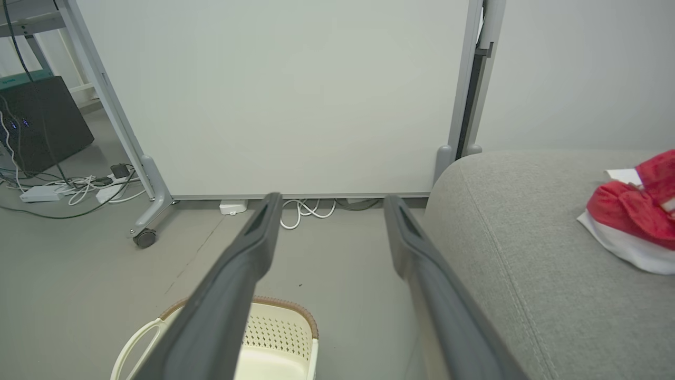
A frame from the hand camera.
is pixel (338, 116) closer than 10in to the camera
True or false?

false

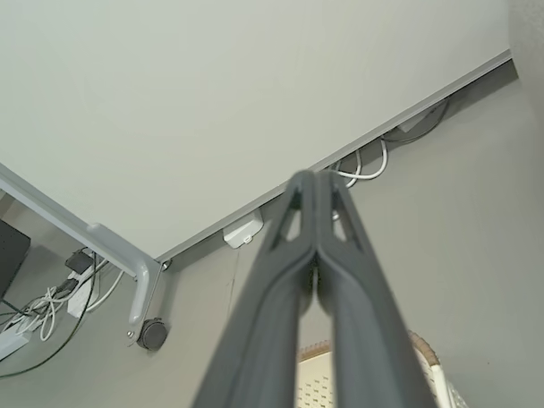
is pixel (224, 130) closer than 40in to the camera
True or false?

true

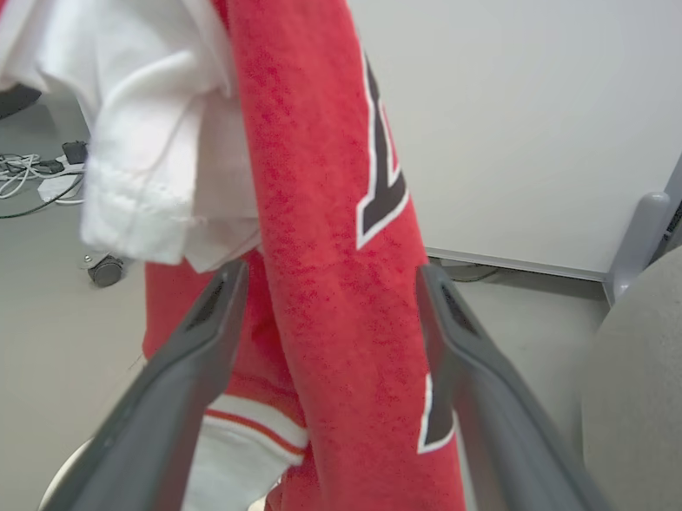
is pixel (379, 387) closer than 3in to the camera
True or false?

false

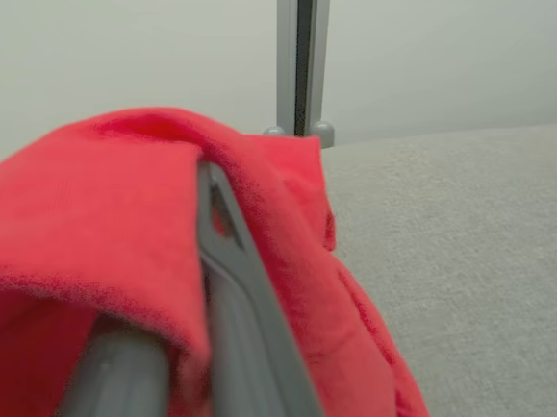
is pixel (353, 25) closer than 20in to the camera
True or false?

false

